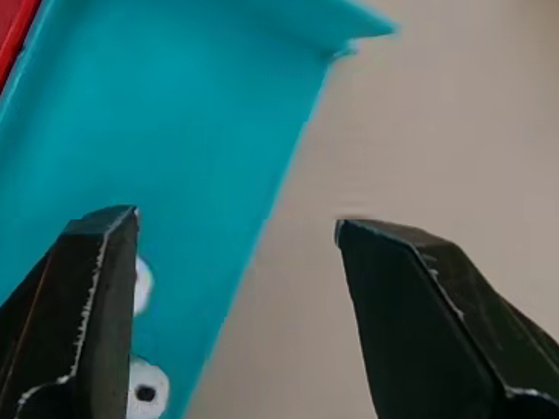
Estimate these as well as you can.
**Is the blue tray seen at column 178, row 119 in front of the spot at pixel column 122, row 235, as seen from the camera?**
nope

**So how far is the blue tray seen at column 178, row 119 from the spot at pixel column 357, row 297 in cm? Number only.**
8.2

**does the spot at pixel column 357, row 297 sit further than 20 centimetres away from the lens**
nope

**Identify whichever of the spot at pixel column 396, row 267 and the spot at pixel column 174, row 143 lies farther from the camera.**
spot at pixel column 174, row 143

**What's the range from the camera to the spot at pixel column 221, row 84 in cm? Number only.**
16.6

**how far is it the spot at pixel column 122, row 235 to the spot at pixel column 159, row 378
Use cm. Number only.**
8.4

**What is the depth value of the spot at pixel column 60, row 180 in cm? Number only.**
15.1

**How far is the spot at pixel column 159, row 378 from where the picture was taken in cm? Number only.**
16.1

